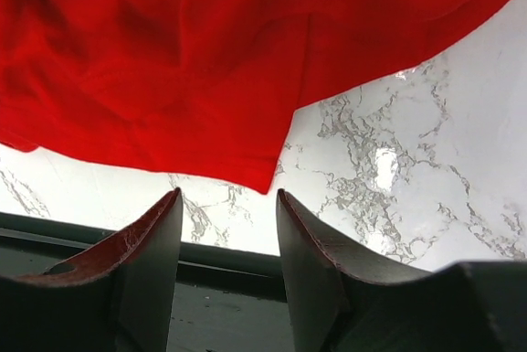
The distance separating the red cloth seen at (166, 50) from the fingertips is 6.6 centimeters.
